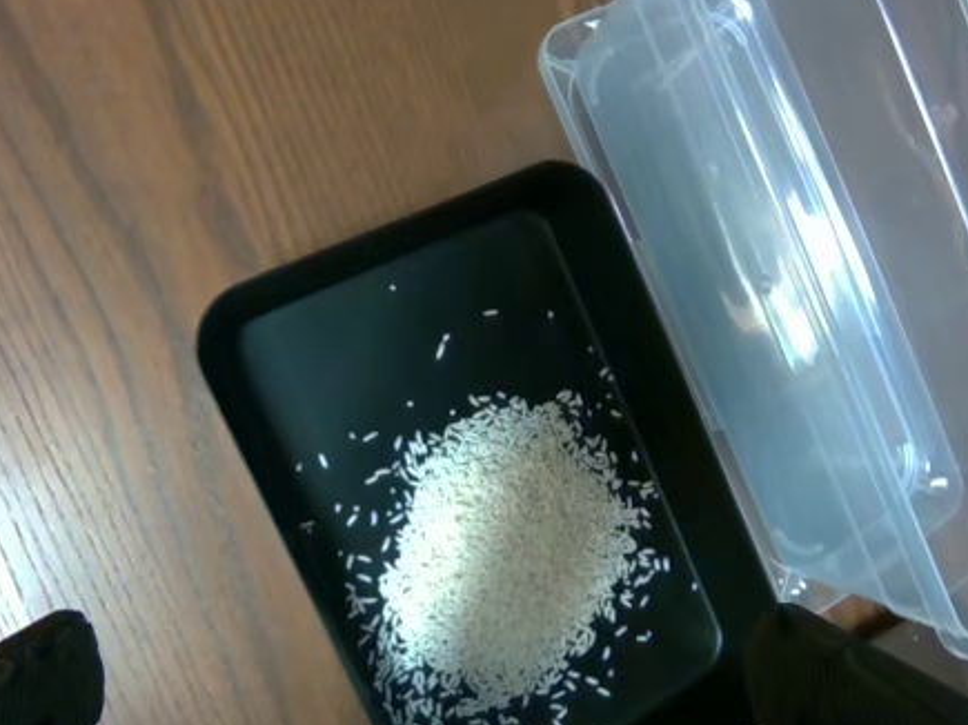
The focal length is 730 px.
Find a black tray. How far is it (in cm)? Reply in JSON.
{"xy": [321, 334], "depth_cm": 31.1}
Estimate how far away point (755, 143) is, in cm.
26.3
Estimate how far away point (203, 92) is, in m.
0.301
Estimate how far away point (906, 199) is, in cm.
34.2
